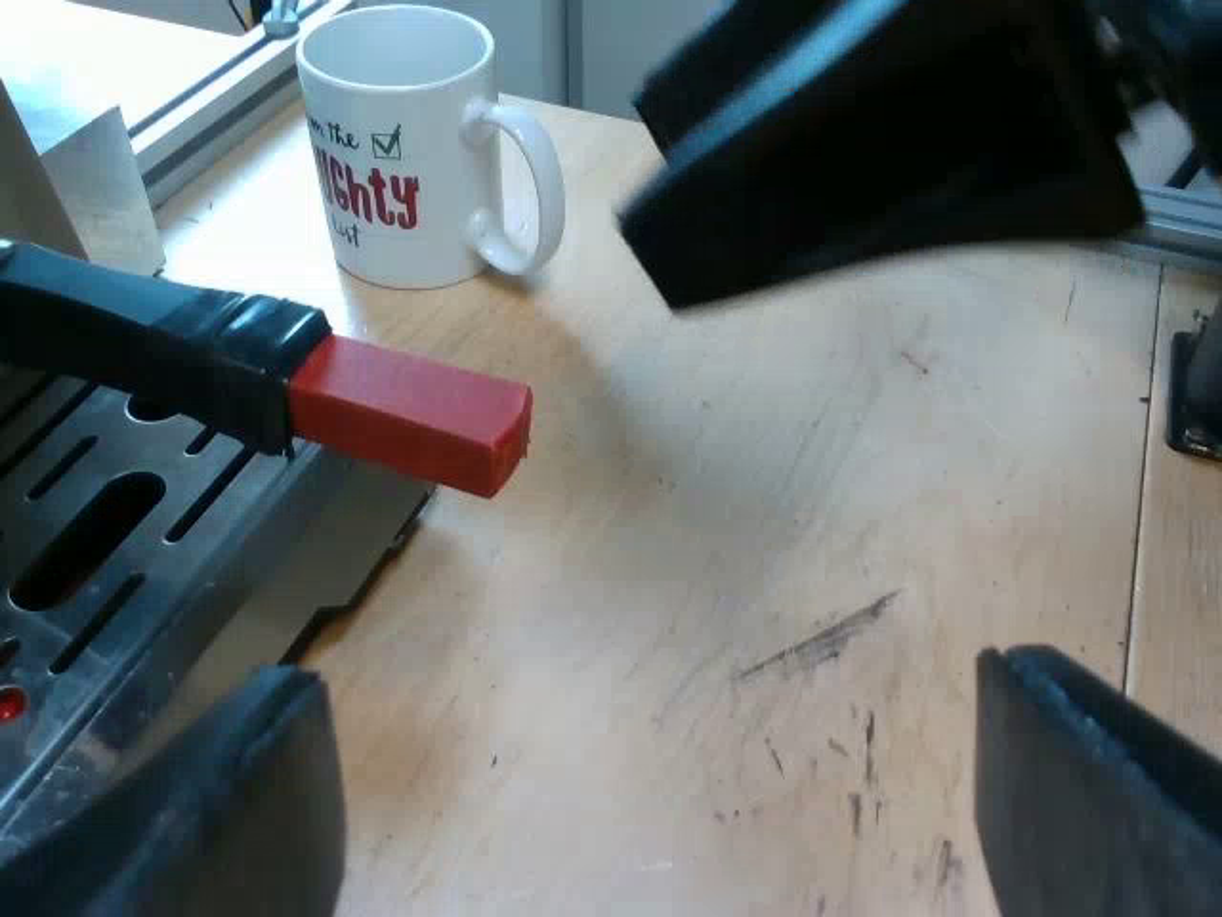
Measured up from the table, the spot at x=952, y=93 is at 22 cm.
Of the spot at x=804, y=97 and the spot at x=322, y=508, the spot at x=322, y=508 is lower.
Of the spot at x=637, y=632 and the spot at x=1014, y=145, the spot at x=637, y=632 is lower.
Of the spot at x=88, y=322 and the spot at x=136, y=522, the spot at x=136, y=522 is lower.
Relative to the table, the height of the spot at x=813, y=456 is 0 cm.
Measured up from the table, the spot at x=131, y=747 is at 5 cm.
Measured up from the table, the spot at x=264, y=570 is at 5 cm.
